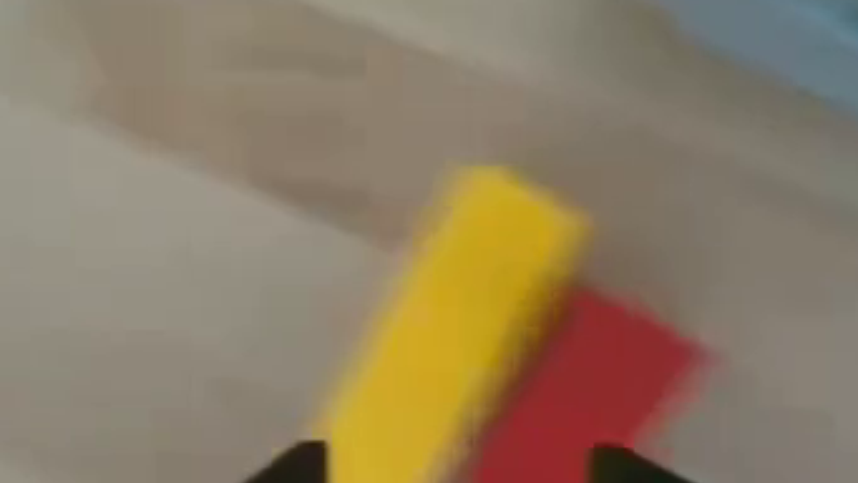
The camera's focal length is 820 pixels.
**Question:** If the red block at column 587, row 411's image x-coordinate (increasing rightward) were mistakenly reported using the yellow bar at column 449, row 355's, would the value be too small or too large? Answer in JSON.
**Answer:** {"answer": "too small"}

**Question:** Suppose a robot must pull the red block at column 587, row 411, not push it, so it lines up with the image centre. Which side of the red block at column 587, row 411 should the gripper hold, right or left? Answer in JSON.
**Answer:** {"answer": "left"}

